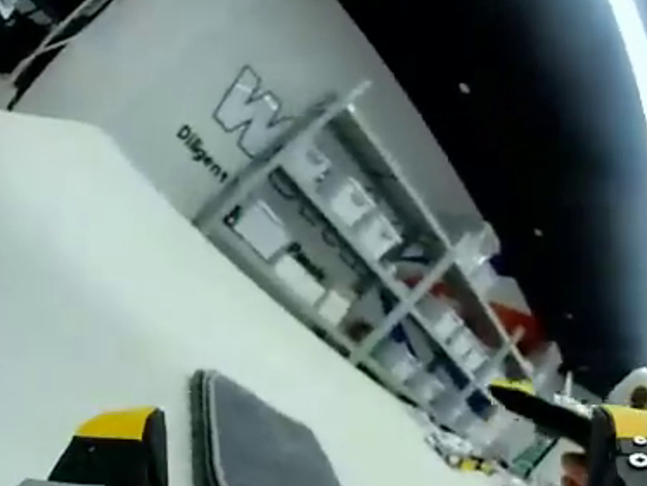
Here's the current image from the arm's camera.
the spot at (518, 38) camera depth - 191 centimetres
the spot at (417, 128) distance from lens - 323 centimetres
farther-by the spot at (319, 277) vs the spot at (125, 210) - 258 centimetres
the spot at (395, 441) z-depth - 80 centimetres
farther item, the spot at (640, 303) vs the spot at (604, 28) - the spot at (640, 303)
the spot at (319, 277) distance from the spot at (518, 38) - 248 centimetres
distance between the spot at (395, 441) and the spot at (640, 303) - 347 centimetres
